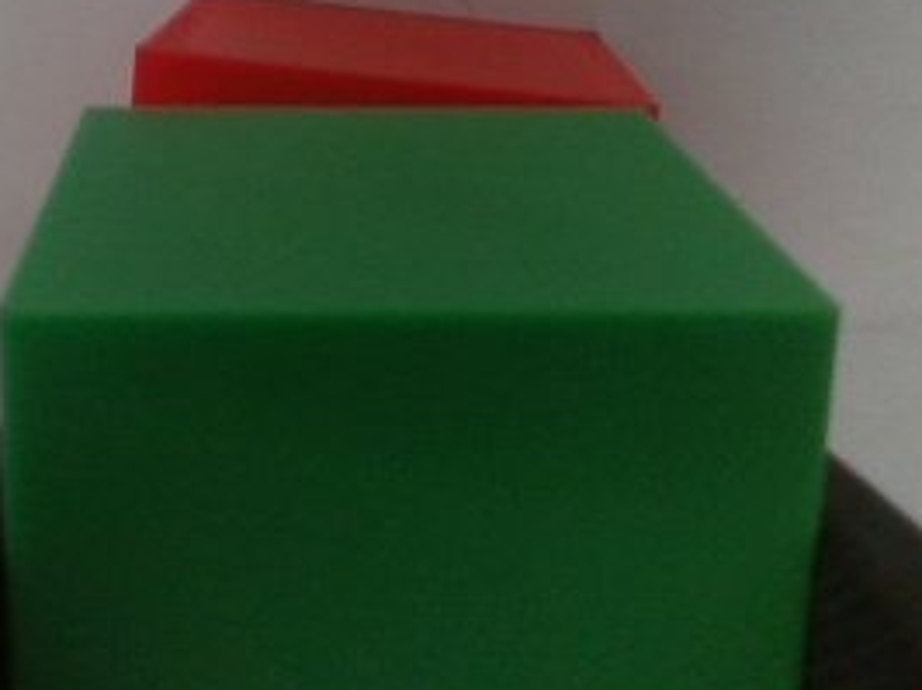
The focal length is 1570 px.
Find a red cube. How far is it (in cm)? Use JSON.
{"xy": [386, 60], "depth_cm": 16.5}
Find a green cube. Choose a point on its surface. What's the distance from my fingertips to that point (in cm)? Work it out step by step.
Where the fingertips would meet: at (389, 554), depth ≈ 11.9 cm
Green cube: at (414, 417), depth ≈ 9.8 cm
Ahead = object depth - fingertip depth = 9.8 - 11.9 = -2.1 cm
Right of the fingertips ≈ 0.0 cm
Down from the fingertips ≈ -1.4 cm
Total distance = sqrt(ahead^2 + right^2 + down^2) = sqrt((-2.1)^2 + 0.0^2 + (-1.4)^2) = 2.5 cm
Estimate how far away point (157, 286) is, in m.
0.102
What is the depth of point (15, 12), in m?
0.195
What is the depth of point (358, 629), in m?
0.101
